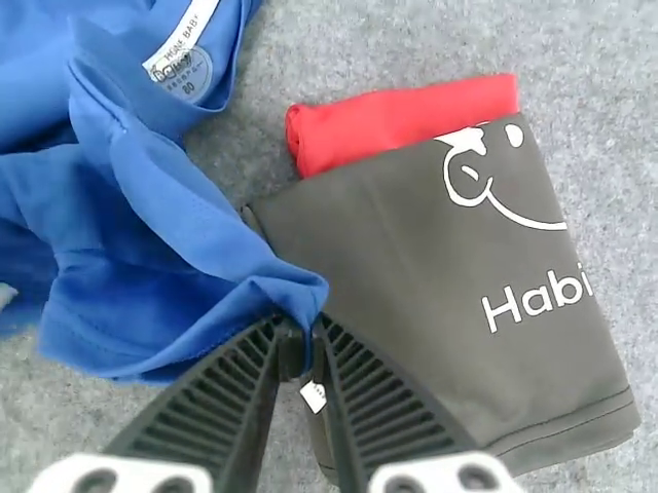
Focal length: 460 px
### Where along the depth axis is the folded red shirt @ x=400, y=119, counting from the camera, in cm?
26 cm

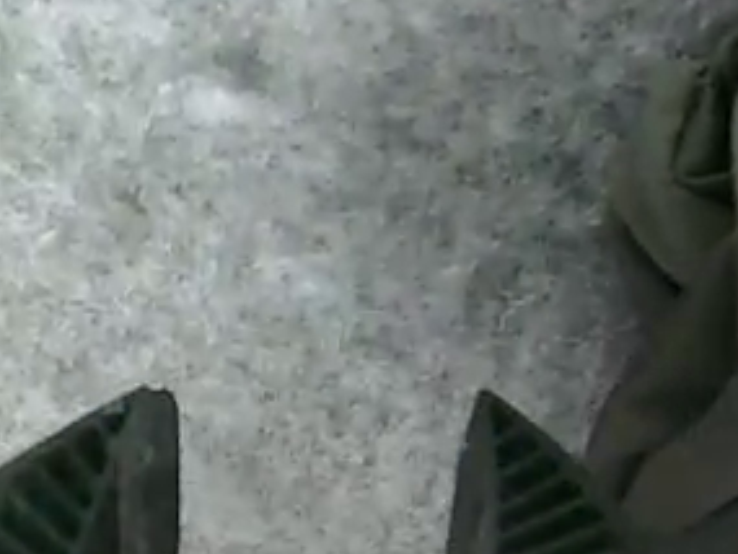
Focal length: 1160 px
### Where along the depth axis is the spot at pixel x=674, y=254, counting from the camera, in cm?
13 cm

